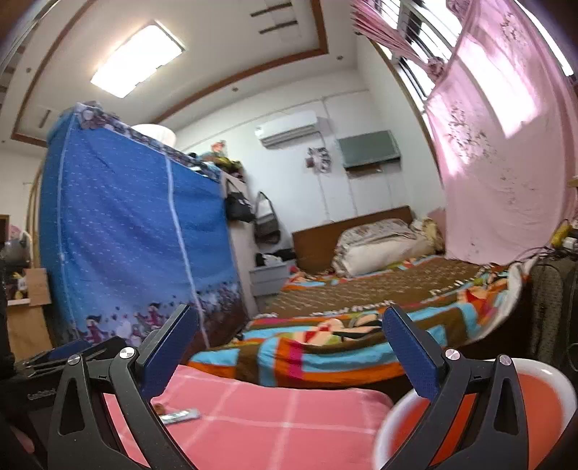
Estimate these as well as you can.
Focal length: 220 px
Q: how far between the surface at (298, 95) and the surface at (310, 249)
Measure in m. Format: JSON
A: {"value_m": 2.17}
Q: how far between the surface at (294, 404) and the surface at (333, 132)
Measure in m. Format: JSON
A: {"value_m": 2.89}
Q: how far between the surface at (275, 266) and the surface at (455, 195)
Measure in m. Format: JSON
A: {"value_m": 1.77}
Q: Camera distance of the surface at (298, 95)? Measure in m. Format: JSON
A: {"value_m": 2.68}
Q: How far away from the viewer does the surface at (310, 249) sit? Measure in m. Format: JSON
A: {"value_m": 2.49}
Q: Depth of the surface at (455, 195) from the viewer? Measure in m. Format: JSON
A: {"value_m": 1.23}
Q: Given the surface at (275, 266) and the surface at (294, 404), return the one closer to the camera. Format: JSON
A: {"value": "surface at (294, 404)"}
